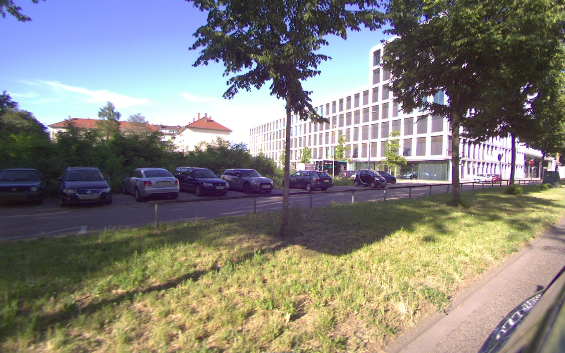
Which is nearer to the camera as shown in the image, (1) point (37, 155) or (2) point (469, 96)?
(2) point (469, 96)

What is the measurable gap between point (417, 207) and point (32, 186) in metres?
14.6

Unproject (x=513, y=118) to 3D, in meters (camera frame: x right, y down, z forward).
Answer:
(14.79, -3.31, 18.38)

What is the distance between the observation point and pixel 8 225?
7.84 metres

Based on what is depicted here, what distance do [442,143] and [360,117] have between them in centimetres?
1905

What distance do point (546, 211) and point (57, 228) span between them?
609 inches

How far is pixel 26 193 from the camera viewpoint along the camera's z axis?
36.3 feet

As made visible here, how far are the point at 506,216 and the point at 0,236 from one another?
13.8 meters

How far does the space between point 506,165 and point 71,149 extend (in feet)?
258

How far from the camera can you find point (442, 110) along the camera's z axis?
13327 millimetres

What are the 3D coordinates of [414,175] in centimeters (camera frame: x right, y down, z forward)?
(2312, 33, 4971)

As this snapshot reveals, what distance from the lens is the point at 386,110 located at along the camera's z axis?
182ft

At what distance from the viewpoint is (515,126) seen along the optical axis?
17.3 m

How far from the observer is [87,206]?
1167cm

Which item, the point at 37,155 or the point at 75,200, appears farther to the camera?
the point at 37,155

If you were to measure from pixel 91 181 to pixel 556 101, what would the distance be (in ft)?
89.3

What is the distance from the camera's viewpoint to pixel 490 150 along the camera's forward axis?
189 feet

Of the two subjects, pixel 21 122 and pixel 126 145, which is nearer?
pixel 126 145

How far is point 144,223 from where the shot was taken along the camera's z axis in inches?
323

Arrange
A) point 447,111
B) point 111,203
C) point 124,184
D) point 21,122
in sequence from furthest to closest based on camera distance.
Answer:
point 21,122
point 124,184
point 447,111
point 111,203

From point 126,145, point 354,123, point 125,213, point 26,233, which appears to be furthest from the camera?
point 354,123

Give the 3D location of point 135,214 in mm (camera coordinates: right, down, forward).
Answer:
(-4896, 1352, 9981)

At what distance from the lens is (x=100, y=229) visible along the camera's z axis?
7.12 metres
